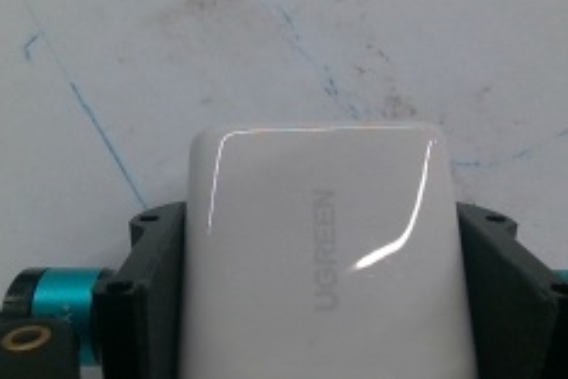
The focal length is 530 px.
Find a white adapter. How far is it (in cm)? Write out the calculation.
Location: (328, 304)
Edges: (186, 269), (463, 265)
Span in pixels = sqrt((463 - 186)^2 + (269 - 265)^2) = 277 px
Actual span: about 4.4 cm
Depth = focal length * actual span / span in pixels = 530 * 4.4 / 277 = 8.4 cm
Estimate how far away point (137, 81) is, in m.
0.132
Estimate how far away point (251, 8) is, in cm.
13.9
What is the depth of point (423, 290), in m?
0.081
